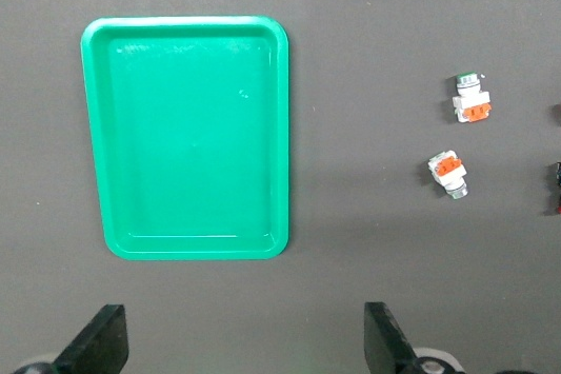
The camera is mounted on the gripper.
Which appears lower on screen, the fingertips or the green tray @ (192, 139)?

The fingertips

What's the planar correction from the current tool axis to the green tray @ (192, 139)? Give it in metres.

0.10 metres to the left; 0.08 metres up

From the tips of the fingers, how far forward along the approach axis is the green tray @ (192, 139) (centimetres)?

Approx. 42 centimetres

